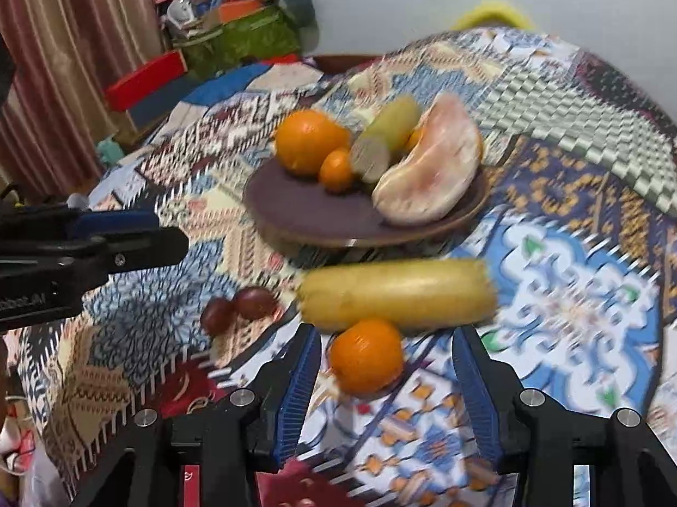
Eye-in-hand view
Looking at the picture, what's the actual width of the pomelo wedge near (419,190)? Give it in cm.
4.4
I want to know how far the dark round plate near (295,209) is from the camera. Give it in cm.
24.9
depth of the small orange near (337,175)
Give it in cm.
24.7
